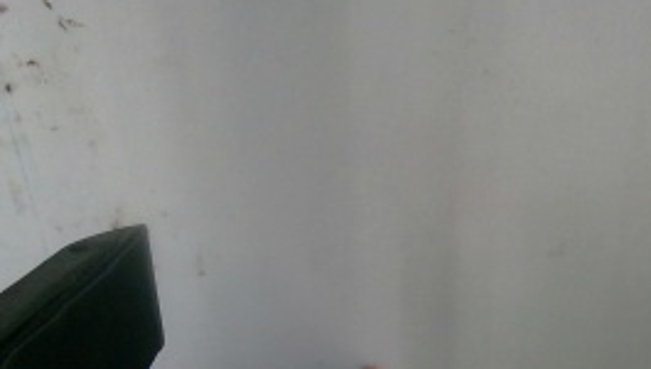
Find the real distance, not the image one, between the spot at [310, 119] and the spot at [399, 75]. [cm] Approximately 4.0 centimetres.
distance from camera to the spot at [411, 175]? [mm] Approximately 223 millimetres.
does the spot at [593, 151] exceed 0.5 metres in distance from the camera No.
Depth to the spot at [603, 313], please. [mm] Approximately 223 millimetres.
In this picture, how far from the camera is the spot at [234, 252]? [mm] Approximately 246 millimetres.
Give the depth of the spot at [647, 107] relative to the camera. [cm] Approximately 20.1 centimetres.
